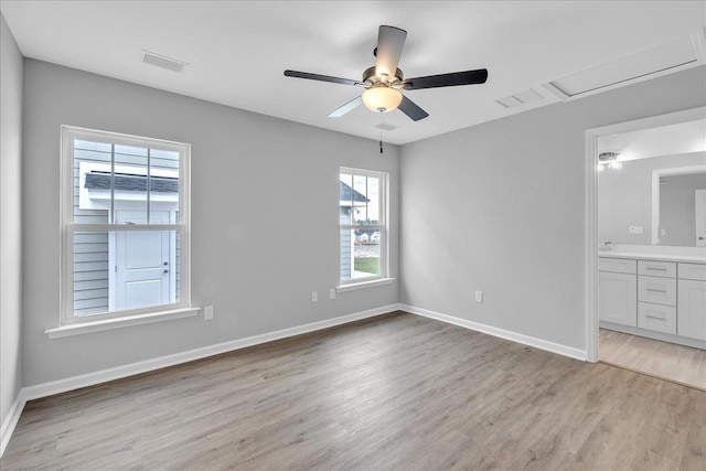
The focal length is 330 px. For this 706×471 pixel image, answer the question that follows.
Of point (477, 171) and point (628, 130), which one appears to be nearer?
point (628, 130)

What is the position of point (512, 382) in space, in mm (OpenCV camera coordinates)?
(1356, 1248, 2771)

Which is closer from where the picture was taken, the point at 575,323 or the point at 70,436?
the point at 70,436

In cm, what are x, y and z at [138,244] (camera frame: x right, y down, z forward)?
(-199, 8, 302)

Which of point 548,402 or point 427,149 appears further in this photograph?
point 427,149

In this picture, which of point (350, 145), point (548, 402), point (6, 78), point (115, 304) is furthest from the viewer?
point (350, 145)

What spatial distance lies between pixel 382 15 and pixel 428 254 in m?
3.30

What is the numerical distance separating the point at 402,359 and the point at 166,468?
6.92ft

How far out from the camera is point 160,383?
274 cm

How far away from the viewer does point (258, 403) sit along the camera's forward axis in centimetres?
245

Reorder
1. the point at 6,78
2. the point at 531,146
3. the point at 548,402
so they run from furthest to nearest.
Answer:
1. the point at 531,146
2. the point at 548,402
3. the point at 6,78

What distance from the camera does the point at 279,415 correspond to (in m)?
2.29

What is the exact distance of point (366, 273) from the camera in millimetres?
4875

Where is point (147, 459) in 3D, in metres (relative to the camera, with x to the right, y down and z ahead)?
(-1.17, 1.28, 1.86)

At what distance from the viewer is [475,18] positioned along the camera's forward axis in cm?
200

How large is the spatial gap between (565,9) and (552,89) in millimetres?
1258

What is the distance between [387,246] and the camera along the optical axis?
16.5 feet

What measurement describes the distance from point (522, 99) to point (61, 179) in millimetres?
4206

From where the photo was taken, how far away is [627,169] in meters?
4.47

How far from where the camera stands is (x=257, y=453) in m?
1.91

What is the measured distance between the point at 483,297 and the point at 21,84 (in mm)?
4784

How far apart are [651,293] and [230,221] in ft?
15.8

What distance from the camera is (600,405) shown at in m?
2.41
